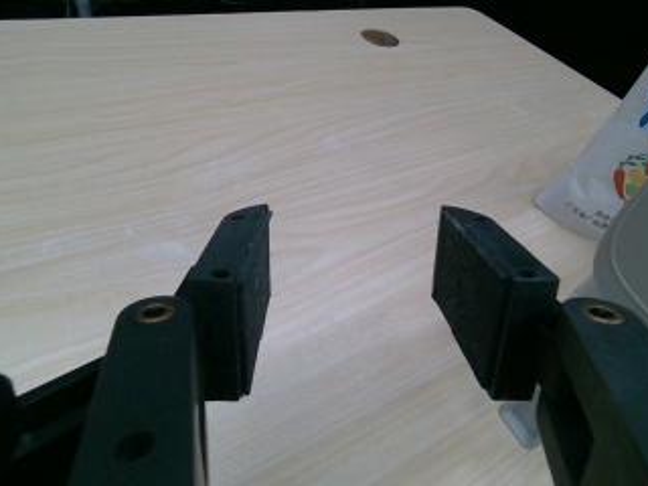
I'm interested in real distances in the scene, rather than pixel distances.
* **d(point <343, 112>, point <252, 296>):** 349 mm
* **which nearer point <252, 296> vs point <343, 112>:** Point <252, 296>
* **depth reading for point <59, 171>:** 294 mm
